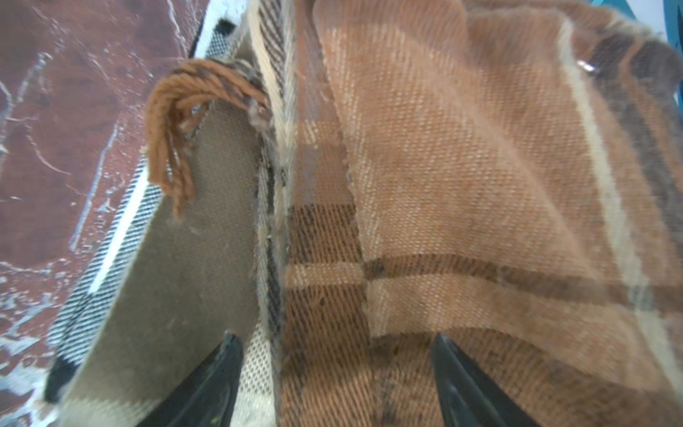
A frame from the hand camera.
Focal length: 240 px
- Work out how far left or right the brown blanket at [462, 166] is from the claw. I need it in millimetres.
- right by 48 mm
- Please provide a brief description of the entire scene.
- A brown fabric with dark and pale stripes fills much of the view, with a brown tassel of twisted threads near its upper left. Beside it lies a grey-brown material with a striped edge, on a reddish-brown surface with pale markings. Two dark gripper fingertips are visible at the bottom of the image.
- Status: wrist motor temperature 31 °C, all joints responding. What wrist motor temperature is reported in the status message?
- 31 °C
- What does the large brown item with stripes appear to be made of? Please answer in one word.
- Fabric
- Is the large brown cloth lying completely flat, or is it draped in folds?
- The cloth is draped in folds.
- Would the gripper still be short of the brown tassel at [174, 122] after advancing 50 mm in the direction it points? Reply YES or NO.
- NO
